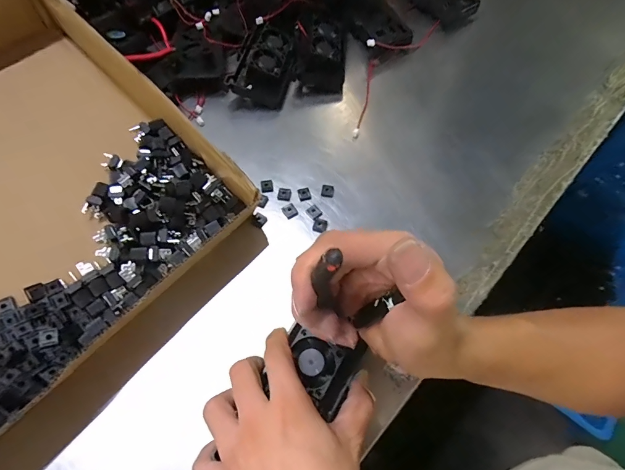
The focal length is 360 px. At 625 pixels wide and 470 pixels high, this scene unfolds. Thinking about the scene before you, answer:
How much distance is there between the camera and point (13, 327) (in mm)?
292

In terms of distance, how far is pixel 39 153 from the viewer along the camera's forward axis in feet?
1.840

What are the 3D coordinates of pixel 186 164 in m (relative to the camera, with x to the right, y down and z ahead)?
(-0.127, -0.071, 0.358)

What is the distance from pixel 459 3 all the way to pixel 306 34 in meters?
0.251

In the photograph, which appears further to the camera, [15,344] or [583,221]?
[583,221]

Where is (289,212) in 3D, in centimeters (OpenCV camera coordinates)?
(-2.5, -2.4, 37.9)

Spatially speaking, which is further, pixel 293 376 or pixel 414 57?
pixel 414 57

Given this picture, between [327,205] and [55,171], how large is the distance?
0.479m

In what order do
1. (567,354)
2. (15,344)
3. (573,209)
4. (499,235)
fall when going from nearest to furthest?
(567,354) < (15,344) < (499,235) < (573,209)

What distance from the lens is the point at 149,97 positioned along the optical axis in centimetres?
35.1

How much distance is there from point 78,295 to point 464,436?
1.515ft

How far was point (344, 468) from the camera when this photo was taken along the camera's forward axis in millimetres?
209

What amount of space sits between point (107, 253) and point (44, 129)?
39.0cm

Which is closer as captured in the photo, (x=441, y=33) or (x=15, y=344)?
(x=15, y=344)

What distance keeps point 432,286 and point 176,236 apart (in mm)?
254

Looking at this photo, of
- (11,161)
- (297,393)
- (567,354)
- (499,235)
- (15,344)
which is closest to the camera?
(297,393)

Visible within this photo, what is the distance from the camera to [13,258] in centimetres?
48.7

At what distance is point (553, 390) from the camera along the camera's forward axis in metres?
0.266

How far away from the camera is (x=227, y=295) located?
34.0cm

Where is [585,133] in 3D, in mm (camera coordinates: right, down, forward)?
(341, -127, 445)

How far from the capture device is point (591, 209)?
1.026 m

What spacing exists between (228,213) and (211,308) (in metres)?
0.093

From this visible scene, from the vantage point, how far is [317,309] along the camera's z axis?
0.192m
